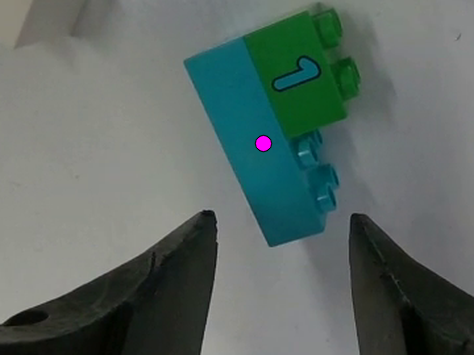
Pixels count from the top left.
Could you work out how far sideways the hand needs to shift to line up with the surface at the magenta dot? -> left: 0.5 cm
